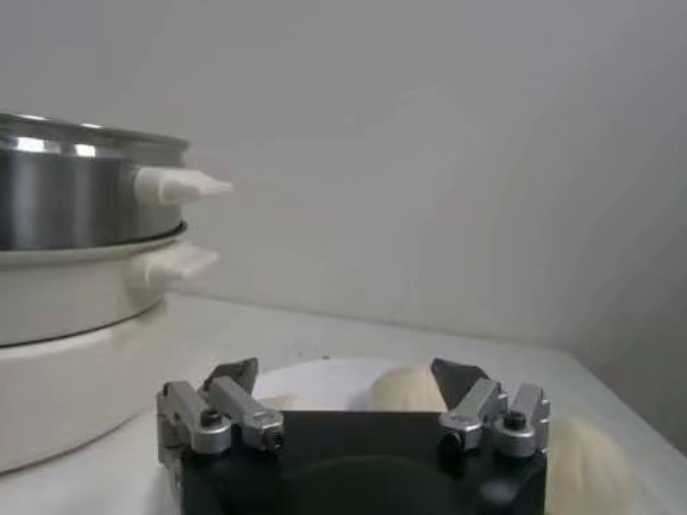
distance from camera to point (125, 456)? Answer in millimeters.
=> Its depth is about 326 mm.
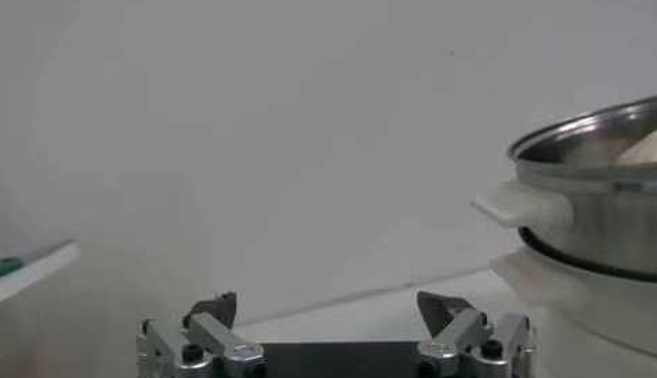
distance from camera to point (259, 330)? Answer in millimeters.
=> Its depth is about 680 mm.
